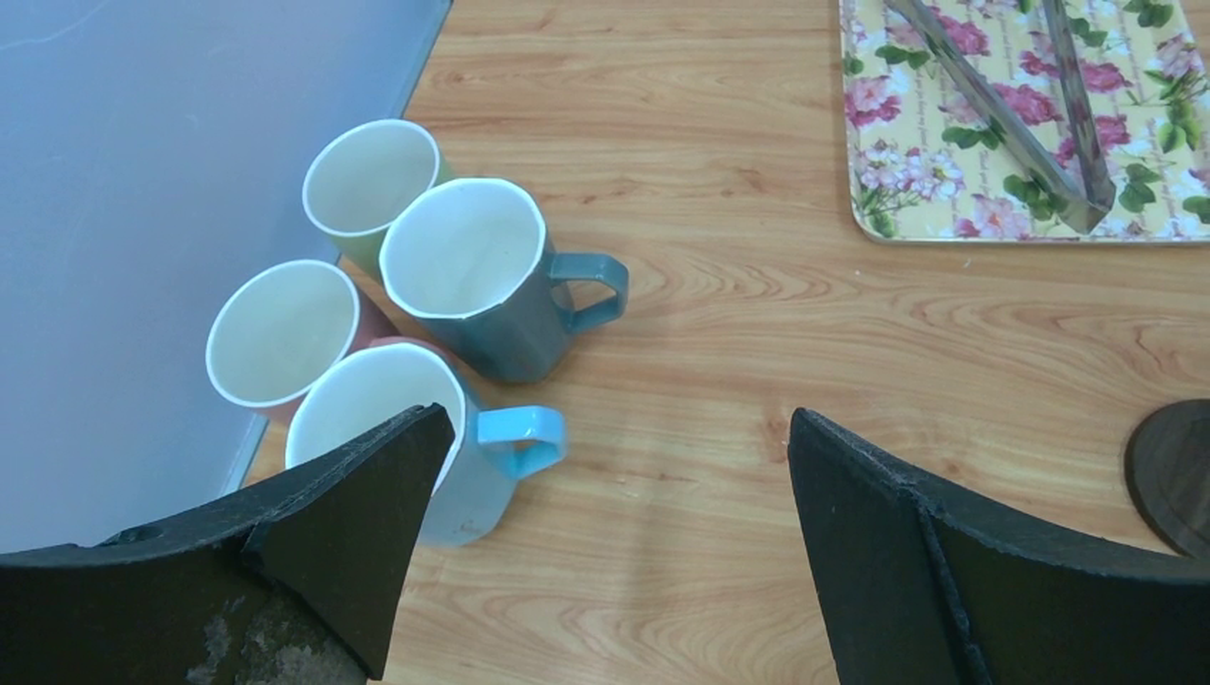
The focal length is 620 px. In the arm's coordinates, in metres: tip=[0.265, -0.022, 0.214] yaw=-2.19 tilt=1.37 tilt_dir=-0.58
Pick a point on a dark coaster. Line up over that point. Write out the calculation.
Dark coaster: at (1170, 441)
Where the gripper would land: (676, 554)
Offset right in the picture ≈ 0.252 m
Offset up in the picture ≈ 0.047 m
Picture right, in the arm's axes = (cos(yaw), sin(yaw)) = (cos(-2.19), sin(-2.19)) = (-0.580, -0.814)
Picture up, in the arm's axes = (-sin(yaw), cos(yaw)) = (0.814, -0.580)
Move = offset right × picture right + offset up × picture up = 0.252 × (-0.580, -0.814) + 0.047 × (0.814, -0.580) = (-0.108, -0.232) m
New position = tip + move = (0.265, -0.022) + (-0.108, -0.232) = (0.157, -0.254) m
Length of the move = √((-0.108)² + (-0.232)²) = 0.256 m
Lined up before moving (within 0.02 m)? 0.256 ≥ 0.02, so no
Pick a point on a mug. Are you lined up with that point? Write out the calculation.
Mug: at (477, 274)
Where the gripper would land: (676, 554)
Offset right in the picture ≈ -0.104 m
Offset up in the picture ≈ 0.147 m
Picture right, in the arm's axes = (cos(yaw), sin(yaw)) = (cos(-2.19), sin(-2.19)) = (-0.580, -0.814)
Picture up, in the arm's axes = (-sin(yaw), cos(yaw)) = (0.814, -0.580)
Move = offset right × picture right + offset up × picture up = -0.104 × (-0.580, -0.814) + 0.147 × (0.814, -0.580) = (0.180, -0.001) m
New position = tip + move = (0.265, -0.022) + (0.180, -0.001) = (0.445, -0.023) m
Length of the move = √(0.180² + (-0.001)²) = 0.180 m
Lined up (within 0.02 m)? 0.180 ≥ 0.02, so no
